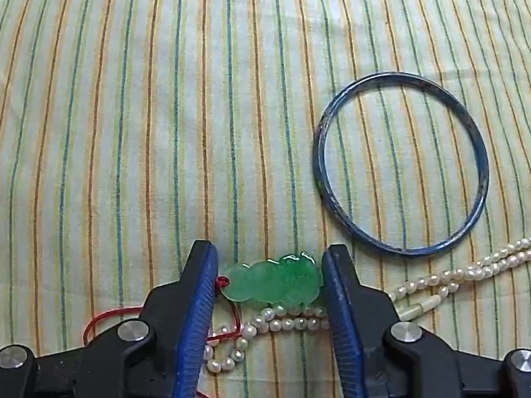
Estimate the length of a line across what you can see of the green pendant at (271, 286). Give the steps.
True size ~ 1.4 cm
Endpoints: (267, 259), (275, 303)
Size in the image = sqrt((275 - 267)**2 + (303 - 259)**2) = 45 px
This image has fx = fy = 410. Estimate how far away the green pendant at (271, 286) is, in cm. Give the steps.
Depth = focal length * true size / size in the image = 410 * 1.4 / 45 = 12.8 cm
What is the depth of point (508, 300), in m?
0.127
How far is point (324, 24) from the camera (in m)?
0.151
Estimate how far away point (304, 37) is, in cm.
14.8
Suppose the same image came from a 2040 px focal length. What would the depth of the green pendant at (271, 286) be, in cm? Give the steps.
Depth = focal length * true size / size in the image = 2040 * 1.4 / 45 = 63.5 cm
